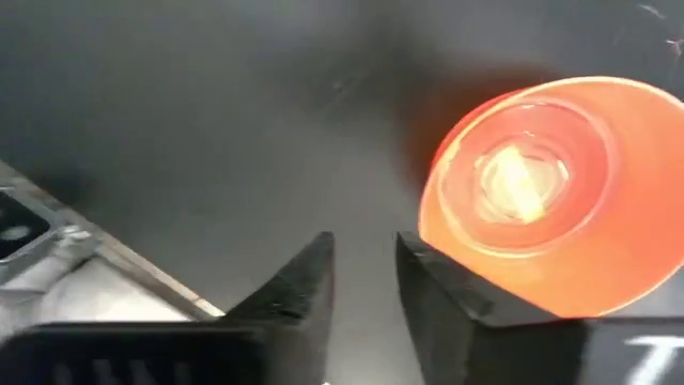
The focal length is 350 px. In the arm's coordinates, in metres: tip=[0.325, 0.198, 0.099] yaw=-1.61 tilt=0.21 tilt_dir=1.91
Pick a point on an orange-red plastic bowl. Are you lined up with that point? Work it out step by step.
Orange-red plastic bowl: at (556, 193)
Going straight down, the gripper lands at: (393, 149)
Offset right in the image ≈ 0.091 m
Offset up in the image ≈ -0.017 m
Image right, in the arm's axes = (cos(yaw), sin(yaw)) = (cos(-1.61), sin(-1.61)) = (-0.039, -0.999)
Image up, in the arm's axes = (-sin(yaw), cos(yaw)) = (0.999, -0.039)
Move = offset right · image right + offset up · image up = 0.091 · (-0.039, -0.999) + (-0.017) · (0.999, -0.039) = (-0.021, -0.090) m
Target = tip + move = (0.325, 0.198) + (-0.021, -0.090) = (0.304, 0.108) m
Length of the move = √((-0.021)² + (-0.090)²) = 0.092 m
Lined up (within 0.02 m)? 0.092 ≥ 0.02, so no
